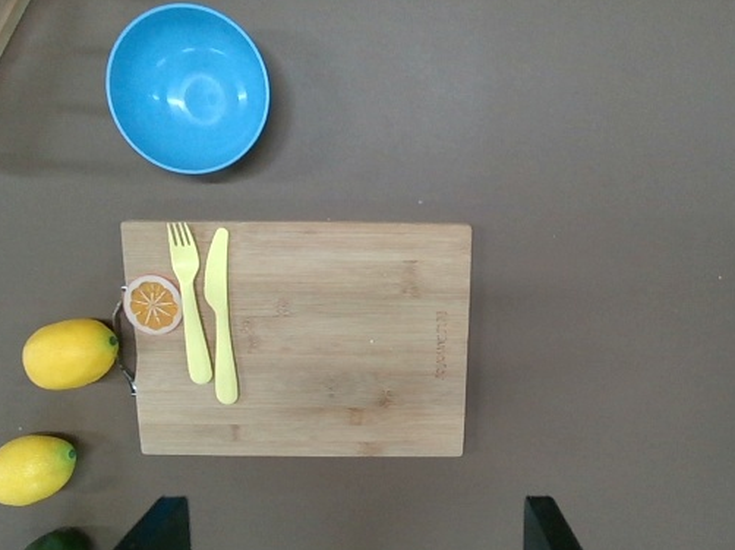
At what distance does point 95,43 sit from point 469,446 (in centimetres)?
52.6

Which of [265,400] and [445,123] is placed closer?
[445,123]

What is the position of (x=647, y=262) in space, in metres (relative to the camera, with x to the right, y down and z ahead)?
(0.275, -0.012, 0.543)

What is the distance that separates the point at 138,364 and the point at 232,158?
228 millimetres

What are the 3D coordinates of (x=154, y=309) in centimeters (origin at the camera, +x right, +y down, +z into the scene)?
(-20.3, 3.3, 55.0)

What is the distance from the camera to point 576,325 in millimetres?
555

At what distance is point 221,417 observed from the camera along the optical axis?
57.1 centimetres

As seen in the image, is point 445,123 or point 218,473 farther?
point 218,473

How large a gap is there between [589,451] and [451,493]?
0.496 feet

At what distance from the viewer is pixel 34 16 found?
1.730ft

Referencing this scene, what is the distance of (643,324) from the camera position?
0.552m

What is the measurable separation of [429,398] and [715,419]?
301 mm

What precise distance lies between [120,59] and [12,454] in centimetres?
38.1

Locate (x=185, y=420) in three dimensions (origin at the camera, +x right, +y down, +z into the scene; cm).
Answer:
(-18.3, 14.7, 57.2)

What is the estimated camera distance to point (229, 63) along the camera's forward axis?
0.512m

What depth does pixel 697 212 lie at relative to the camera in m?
0.533

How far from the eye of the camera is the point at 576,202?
1.757ft

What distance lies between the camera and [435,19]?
1.687ft

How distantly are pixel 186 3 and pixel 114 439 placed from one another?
1.393ft

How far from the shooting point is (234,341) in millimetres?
557

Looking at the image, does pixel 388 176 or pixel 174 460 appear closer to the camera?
pixel 388 176
